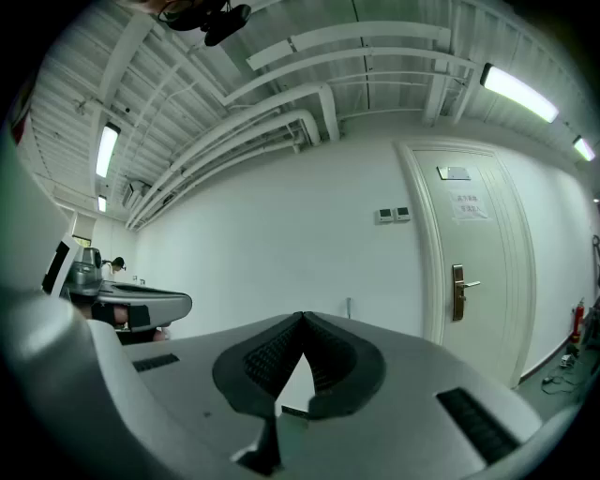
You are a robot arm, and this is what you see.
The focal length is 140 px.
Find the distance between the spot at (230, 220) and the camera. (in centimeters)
129.6 cm
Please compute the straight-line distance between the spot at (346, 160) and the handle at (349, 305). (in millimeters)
1046 mm
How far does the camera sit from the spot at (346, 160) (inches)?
40.0 in
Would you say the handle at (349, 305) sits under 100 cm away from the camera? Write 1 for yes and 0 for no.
1
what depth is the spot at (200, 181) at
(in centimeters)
153.4 cm
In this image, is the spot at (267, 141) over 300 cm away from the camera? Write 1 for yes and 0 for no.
0
